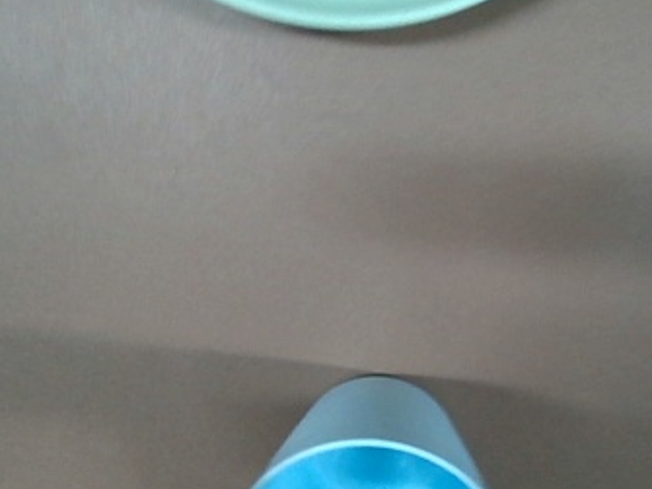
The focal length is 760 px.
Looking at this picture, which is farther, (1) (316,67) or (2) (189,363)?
(2) (189,363)

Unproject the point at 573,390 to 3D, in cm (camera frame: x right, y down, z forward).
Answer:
(8.9, 5.3, 26.4)

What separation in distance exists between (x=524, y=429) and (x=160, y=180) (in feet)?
0.516

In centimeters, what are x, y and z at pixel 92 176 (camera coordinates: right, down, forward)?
(-8.0, -2.3, 26.8)

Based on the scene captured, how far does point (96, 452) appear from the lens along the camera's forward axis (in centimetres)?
28.5

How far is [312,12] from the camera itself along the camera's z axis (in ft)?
0.767

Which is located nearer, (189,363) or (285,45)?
(285,45)

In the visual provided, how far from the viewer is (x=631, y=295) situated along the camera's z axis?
0.257 metres

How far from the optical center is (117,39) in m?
0.260

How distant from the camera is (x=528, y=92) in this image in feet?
0.822

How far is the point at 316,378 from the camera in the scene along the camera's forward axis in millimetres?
272

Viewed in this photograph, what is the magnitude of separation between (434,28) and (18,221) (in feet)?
0.517

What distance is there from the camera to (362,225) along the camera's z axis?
0.860 ft

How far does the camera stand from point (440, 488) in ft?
0.868

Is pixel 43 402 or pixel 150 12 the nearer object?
pixel 150 12

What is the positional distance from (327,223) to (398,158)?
0.032 metres

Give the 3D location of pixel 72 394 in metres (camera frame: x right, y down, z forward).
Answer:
(-0.095, 0.056, 0.282)

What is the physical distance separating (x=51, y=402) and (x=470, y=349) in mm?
157

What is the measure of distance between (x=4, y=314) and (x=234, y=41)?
0.421 feet

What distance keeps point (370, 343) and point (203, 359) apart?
61 millimetres

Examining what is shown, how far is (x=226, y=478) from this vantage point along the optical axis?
0.282 meters
